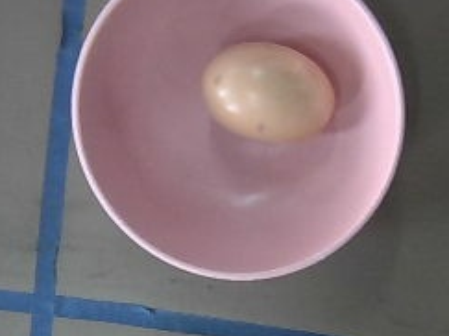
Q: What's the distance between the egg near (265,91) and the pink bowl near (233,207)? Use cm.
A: 6.0 centimetres
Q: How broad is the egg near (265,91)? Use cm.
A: 5.6 centimetres
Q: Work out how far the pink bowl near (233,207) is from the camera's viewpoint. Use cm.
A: 39.5 centimetres
